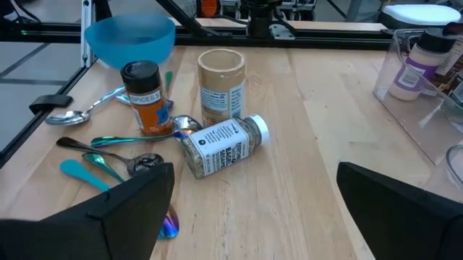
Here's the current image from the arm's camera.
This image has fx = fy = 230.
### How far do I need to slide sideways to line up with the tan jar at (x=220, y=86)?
left 2.5 cm

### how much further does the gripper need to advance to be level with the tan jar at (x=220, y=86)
around 18.0 cm

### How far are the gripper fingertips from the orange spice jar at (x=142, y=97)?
around 21.6 cm

